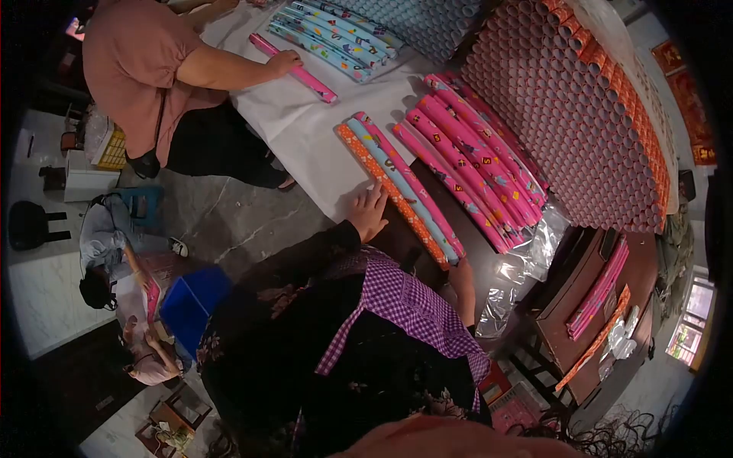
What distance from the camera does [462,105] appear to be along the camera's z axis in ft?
1.688

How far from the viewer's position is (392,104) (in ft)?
1.906

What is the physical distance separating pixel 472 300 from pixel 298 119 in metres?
0.656

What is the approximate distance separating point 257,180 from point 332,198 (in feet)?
1.893

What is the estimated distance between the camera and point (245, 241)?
4.682 feet

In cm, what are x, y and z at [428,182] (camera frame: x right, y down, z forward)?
(16.8, -12.8, 60.6)

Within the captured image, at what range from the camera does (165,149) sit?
16.39 inches

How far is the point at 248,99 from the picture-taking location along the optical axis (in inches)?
22.53

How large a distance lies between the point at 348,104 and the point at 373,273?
50.2 centimetres

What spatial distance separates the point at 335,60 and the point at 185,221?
1608 mm

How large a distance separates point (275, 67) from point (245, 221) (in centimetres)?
112.0

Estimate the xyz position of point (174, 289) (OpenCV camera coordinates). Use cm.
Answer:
(-117.5, 36.8, 104.3)

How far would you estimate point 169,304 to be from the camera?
1.018m

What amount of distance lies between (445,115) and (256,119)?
0.541 meters

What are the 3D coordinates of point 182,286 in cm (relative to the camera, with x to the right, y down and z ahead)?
(-105.9, 32.9, 101.6)

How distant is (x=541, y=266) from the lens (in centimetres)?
60.4

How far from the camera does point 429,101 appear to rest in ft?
1.764

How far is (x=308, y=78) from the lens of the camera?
557 millimetres

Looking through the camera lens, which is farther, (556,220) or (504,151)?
(556,220)
